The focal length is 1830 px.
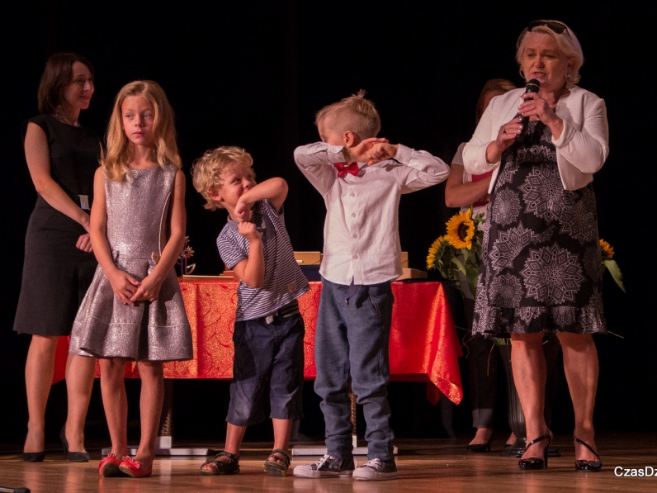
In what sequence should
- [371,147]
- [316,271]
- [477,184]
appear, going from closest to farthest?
[371,147], [477,184], [316,271]

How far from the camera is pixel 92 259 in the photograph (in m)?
6.68

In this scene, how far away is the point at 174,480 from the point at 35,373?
5.20 feet

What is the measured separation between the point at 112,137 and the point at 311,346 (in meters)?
1.56

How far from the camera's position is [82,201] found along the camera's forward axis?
22.4 ft

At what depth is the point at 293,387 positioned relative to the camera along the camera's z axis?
5.63 meters

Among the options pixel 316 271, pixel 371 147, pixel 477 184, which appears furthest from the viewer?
pixel 316 271

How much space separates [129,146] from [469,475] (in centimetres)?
149

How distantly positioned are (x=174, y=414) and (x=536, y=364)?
14.2 ft

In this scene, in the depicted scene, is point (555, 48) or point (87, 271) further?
point (87, 271)

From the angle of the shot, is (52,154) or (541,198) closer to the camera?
(541,198)

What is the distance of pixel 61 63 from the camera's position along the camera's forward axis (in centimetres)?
689

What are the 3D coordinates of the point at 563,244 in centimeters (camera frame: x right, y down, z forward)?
(66, 0, 517)

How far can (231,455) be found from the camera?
553cm

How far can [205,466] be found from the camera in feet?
18.0

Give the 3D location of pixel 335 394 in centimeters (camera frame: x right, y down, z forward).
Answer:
(2, 42, 517)

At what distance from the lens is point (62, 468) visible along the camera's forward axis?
5.89 meters

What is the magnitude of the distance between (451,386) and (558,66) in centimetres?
180

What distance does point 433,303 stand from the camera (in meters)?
6.92

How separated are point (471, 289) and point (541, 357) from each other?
1914mm

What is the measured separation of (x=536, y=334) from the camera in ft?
17.4

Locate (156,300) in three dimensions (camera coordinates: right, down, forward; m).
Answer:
(-0.51, 0.16, 5.46)

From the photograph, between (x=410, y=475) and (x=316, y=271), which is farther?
(x=316, y=271)
